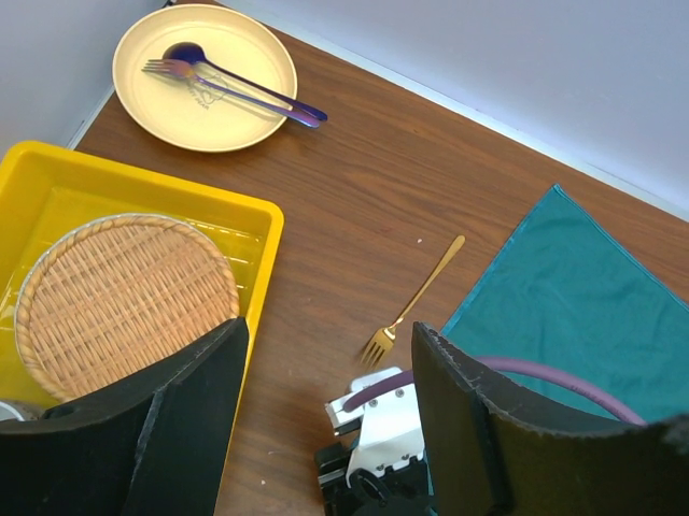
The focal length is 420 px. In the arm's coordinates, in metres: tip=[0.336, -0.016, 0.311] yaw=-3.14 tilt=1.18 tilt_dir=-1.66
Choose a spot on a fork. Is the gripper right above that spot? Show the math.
Fork: at (381, 343)
Going straight down, the gripper lands at: (272, 378)
Error right in the picture ≈ 0.116 m
Error up in the picture ≈ 0.039 m
Picture right, in the arm's axes = (cos(yaw), sin(yaw)) = (cos(-3.14), sin(-3.14)) = (-1.000, -0.002)
Picture up, in the arm's axes = (-sin(yaw), cos(yaw)) = (0.002, -1.000)
Move = error right * picture right + error up * picture up = 0.116 * (-1.000, -0.002) + 0.039 * (0.002, -1.000) = (-0.116, -0.039) m
New position = tip + move = (0.336, -0.016) + (-0.116, -0.039) = (0.220, -0.055) m
Length of the move = sqrt((-0.116)^2 + (-0.039)^2) = 0.122 m
Lined up (within 0.02 m)? 0.122 >= 0.02, so no
